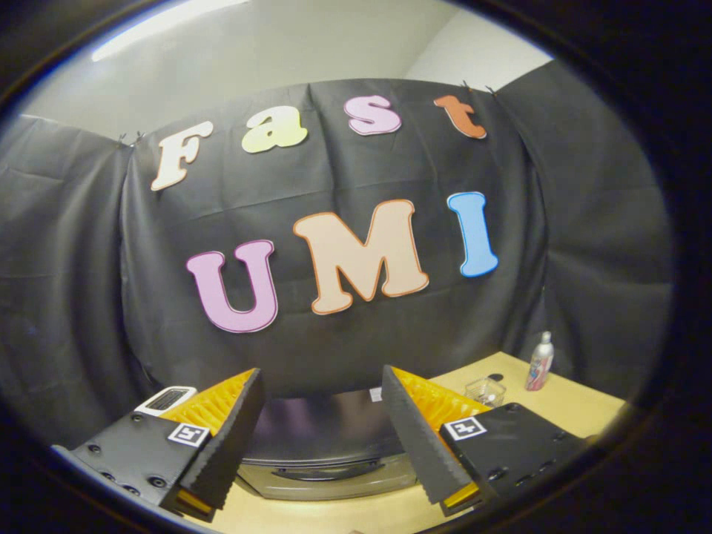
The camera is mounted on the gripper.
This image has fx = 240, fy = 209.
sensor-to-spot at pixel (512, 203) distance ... 77.8 cm.
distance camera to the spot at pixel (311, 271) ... 68.1 cm.
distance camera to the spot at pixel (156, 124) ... 63.3 cm.
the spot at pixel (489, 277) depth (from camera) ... 76.0 cm.
